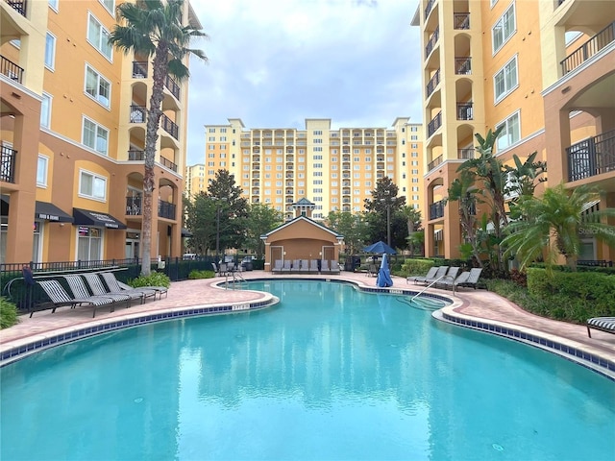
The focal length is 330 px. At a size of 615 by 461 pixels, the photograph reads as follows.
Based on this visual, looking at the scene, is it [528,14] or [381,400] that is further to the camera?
[528,14]

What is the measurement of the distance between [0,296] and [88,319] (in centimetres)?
220

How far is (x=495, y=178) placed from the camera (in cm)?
1388

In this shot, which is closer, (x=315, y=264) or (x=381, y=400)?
(x=381, y=400)

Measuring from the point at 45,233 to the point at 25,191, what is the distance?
14.6ft

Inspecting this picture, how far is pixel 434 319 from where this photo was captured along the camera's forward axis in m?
9.98

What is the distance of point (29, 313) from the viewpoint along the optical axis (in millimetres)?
9195

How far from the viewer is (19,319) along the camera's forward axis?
330 inches

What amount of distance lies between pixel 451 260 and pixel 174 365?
15.6m

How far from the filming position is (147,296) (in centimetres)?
1211

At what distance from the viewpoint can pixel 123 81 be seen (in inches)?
813

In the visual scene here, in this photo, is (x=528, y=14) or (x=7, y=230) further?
(x=528, y=14)

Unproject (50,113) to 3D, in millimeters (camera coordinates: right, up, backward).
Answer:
(-11850, 5382, -15227)

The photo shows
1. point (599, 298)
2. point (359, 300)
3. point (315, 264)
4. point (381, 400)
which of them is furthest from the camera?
point (315, 264)

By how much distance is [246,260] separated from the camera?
31.2 meters

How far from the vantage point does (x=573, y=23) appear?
11492 millimetres

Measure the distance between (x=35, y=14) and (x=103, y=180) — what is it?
886 cm

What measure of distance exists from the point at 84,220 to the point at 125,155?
18.9ft

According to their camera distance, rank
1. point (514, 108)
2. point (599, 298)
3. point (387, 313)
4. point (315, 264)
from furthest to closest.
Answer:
point (315, 264) > point (514, 108) > point (387, 313) > point (599, 298)

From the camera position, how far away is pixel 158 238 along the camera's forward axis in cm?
2264

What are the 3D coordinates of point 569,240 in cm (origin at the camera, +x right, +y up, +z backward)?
(681, -26, -859)

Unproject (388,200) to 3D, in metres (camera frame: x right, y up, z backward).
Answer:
(9.33, 3.48, -37.94)

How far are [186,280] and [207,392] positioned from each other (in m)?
16.3
